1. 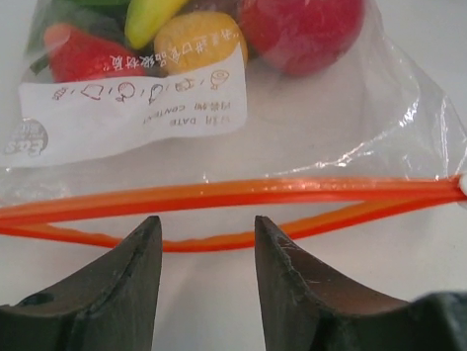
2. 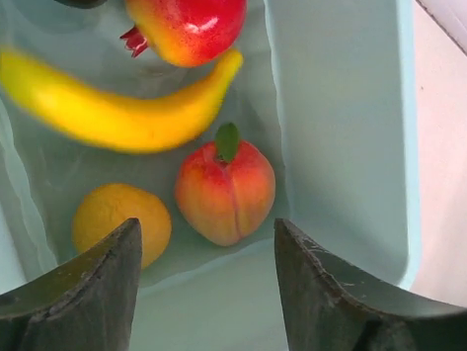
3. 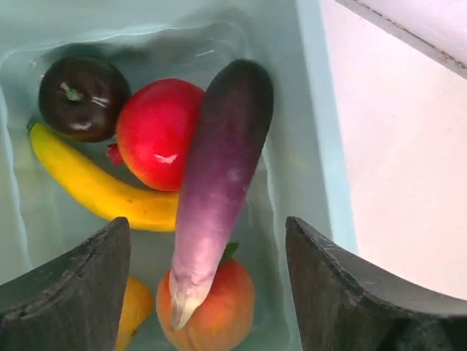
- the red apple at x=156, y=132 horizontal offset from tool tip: 3 cm left
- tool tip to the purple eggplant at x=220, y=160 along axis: 7 cm
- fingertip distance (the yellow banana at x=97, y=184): 16 cm
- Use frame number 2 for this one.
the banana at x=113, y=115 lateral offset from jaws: 5 cm left
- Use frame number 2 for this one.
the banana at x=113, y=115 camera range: 22 cm
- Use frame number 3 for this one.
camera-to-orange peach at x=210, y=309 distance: 26 cm
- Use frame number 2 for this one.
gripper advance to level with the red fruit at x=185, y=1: 13 cm
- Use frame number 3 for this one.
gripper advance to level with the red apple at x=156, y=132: 10 cm
